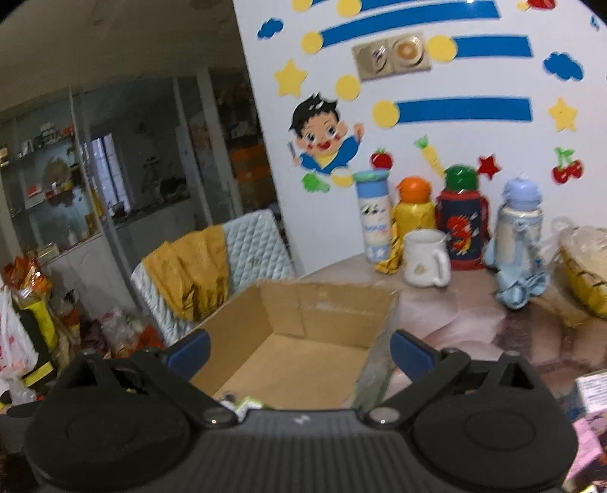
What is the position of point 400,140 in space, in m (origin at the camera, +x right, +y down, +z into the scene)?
(0.214, -0.275, 0.554)

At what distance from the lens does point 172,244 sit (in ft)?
1.976

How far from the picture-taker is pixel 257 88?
695 millimetres

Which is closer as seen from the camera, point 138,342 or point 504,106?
point 504,106

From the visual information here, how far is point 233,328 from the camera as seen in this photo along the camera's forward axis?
377 millimetres

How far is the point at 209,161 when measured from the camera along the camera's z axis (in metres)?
2.797

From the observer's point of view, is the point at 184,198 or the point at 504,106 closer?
the point at 504,106

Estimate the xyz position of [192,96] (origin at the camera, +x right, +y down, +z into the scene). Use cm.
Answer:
(-118.9, -181.3, 245.5)

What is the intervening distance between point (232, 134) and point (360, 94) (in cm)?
263.9

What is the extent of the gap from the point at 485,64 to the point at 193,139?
3.030 metres

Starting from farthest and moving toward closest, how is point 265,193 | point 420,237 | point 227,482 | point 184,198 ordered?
point 184,198 → point 265,193 → point 420,237 → point 227,482

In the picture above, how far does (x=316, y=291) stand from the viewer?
372 millimetres

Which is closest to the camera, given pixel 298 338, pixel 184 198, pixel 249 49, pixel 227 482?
pixel 227 482

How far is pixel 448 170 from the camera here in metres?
0.468

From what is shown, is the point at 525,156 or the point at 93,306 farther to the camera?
the point at 93,306

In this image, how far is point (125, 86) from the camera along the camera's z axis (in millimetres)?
1883

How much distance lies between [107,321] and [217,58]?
2.615 m

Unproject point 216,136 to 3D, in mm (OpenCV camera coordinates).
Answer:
(-904, -1347, 2638)

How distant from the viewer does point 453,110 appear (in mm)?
449

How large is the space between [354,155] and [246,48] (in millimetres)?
476

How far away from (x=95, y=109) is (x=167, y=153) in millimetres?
1636

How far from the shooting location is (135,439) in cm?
4.1

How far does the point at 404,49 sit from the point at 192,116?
9.308 ft
